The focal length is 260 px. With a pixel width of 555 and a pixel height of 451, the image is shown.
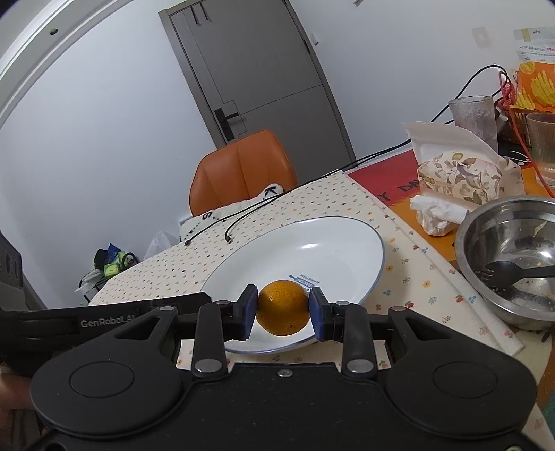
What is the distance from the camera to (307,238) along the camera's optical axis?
12.83 inches

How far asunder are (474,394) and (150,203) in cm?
200.6

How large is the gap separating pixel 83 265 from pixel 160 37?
78.70 inches

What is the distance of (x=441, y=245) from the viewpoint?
0.806ft

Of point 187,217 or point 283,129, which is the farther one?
point 187,217

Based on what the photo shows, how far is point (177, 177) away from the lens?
170.1 cm

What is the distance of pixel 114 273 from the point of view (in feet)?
5.327

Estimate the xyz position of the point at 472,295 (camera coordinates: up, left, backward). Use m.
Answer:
(-0.054, -0.152, -0.166)

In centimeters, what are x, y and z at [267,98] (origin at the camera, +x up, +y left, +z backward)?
(87.7, 12.2, -157.8)

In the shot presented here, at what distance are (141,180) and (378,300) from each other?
1.880 meters

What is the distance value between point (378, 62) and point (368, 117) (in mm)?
406

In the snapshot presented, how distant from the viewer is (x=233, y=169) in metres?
1.001

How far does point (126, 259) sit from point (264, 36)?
6.241 feet

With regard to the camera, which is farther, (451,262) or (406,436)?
(451,262)

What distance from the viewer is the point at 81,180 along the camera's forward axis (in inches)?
61.65

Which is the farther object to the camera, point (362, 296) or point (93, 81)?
point (93, 81)

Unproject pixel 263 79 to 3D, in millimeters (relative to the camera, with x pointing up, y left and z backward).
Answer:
(1004, 147, -1526)

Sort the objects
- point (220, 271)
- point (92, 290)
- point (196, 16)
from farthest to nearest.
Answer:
1. point (92, 290)
2. point (196, 16)
3. point (220, 271)

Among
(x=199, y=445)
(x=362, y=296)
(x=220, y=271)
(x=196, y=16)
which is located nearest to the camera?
(x=199, y=445)

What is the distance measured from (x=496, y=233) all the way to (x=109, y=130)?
2.106 meters

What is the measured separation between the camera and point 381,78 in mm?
963

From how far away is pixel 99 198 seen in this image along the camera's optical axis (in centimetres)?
164.4

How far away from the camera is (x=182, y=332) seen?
0.086m
